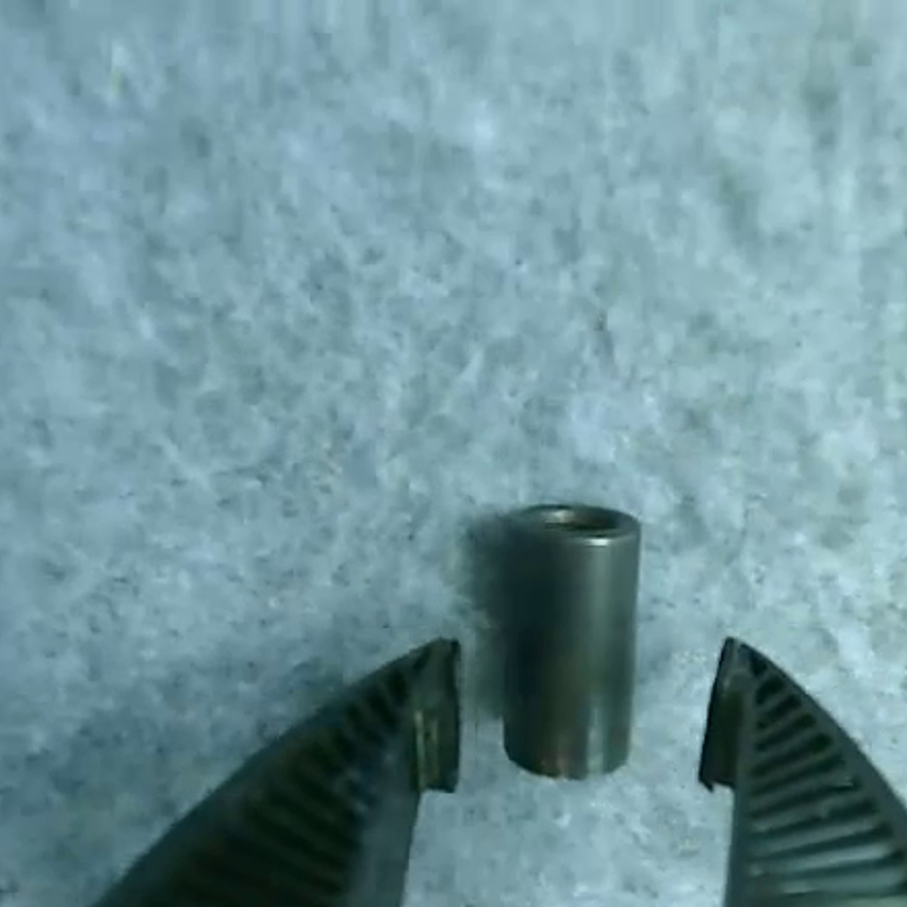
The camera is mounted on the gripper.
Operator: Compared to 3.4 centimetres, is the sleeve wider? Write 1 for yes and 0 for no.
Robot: 0
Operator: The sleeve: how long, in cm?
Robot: The length of the sleeve is about 3.7 centimetres.
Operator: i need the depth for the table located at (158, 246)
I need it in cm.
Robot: The distance from the camera to the table is 12.0 centimetres.
